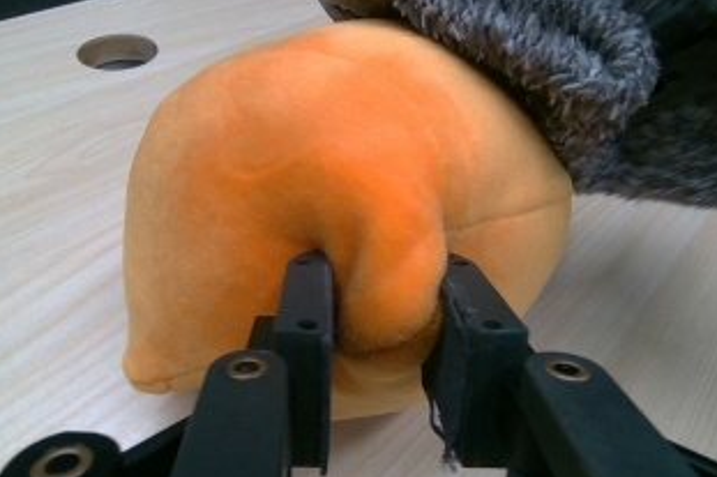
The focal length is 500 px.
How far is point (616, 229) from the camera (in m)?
0.249
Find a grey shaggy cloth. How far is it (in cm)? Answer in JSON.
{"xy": [706, 139], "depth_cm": 12.7}
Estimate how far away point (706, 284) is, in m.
0.228
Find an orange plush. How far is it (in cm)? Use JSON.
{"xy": [340, 146], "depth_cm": 9.0}
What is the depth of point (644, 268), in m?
0.232
